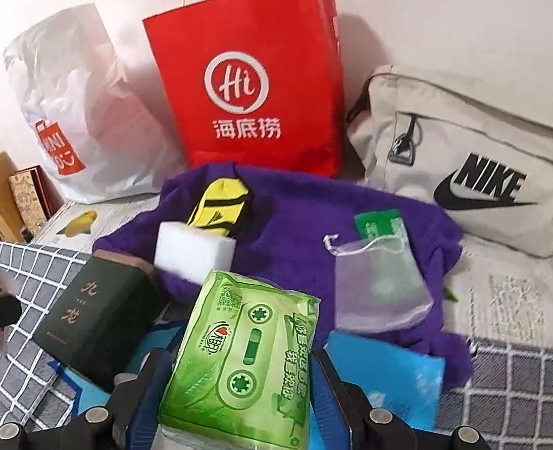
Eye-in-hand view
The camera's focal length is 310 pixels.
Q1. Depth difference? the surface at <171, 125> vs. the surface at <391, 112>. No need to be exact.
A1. Approximately 127 mm.

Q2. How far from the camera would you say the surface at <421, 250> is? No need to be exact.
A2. Approximately 304 mm.

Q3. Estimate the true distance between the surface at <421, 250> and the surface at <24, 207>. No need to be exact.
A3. Approximately 1007 mm.

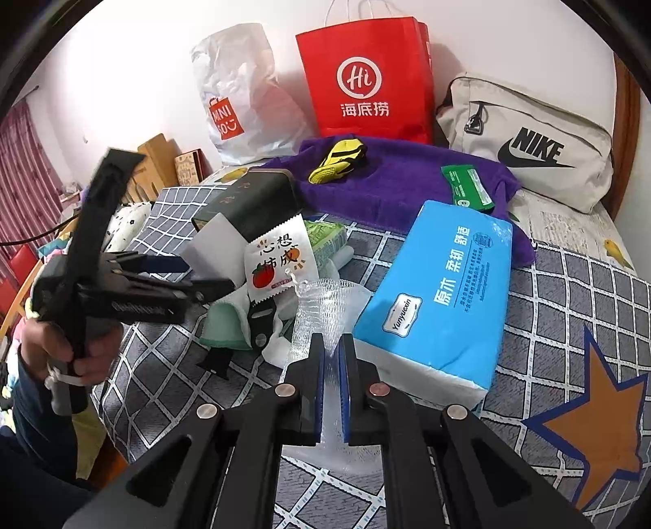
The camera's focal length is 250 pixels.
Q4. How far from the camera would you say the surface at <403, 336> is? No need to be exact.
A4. Approximately 130 mm.

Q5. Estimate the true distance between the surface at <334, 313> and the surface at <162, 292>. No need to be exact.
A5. Approximately 108 mm.

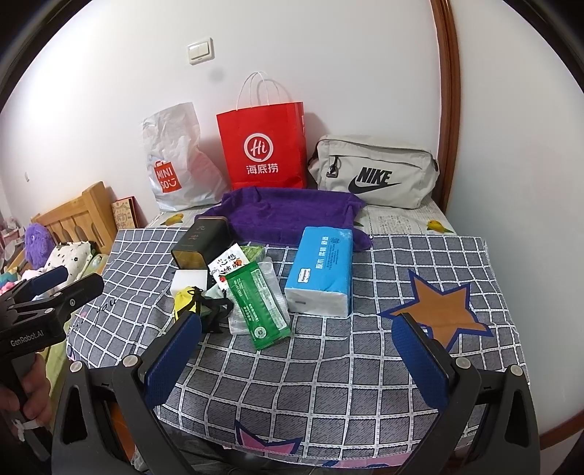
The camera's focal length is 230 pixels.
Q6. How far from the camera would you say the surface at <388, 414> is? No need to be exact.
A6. Approximately 196 mm.

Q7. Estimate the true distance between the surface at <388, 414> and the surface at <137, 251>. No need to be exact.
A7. Approximately 640 mm.

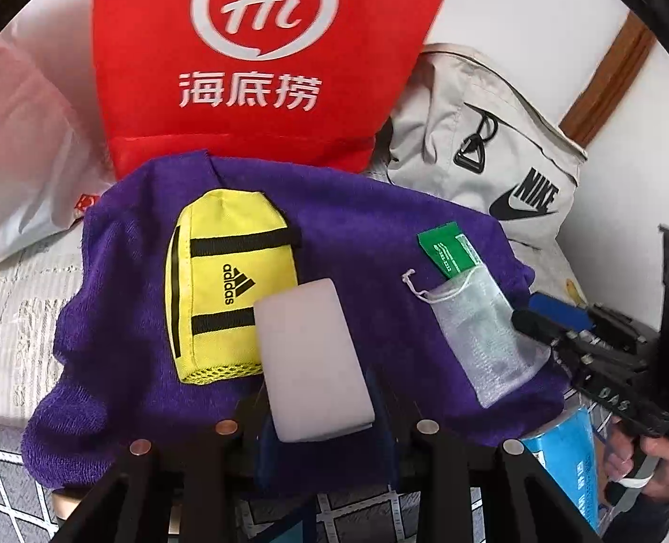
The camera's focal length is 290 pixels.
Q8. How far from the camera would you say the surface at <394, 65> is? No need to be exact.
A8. Approximately 168 mm.

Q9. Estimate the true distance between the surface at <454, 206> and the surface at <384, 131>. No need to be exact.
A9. Approximately 102 mm.

